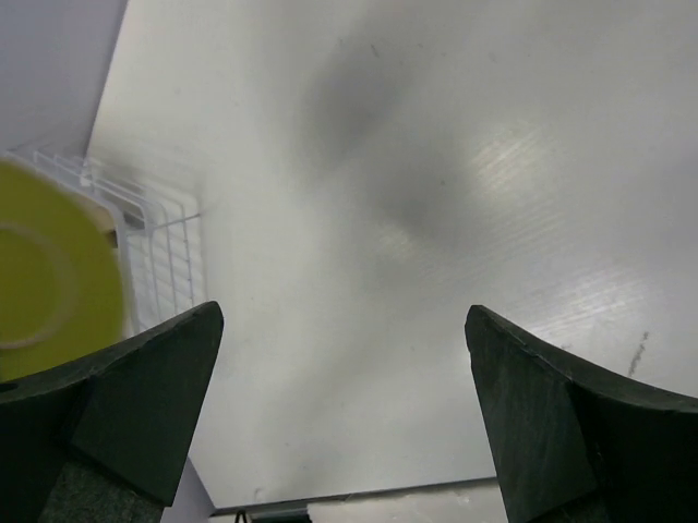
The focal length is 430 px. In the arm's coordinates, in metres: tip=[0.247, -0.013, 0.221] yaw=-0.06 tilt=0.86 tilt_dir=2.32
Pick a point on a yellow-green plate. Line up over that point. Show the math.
Yellow-green plate: pixel (61, 294)
Going straight down, the gripper lands at: (545, 212)
Error right in the picture ≈ -0.197 m
Error up in the picture ≈ -0.036 m
Picture right, in the arm's axes = (cos(yaw), sin(yaw)) = (cos(-0.06), sin(-0.06)) = (0.998, -0.060)
Picture up, in the arm's axes = (-sin(yaw), cos(yaw)) = (0.060, 0.998)
Move = error right * picture right + error up * picture up = -0.197 * (0.998, -0.060) + (-0.036) * (0.060, 0.998) = (-0.199, -0.024) m
New position = tip + move = (0.247, -0.013) + (-0.199, -0.024) = (0.048, -0.037) m
Distance to move = sqrt((-0.199)^2 + (-0.024)^2) = 0.200 m
Lined up already (within 0.02 m)? 0.200 >= 0.02, so no
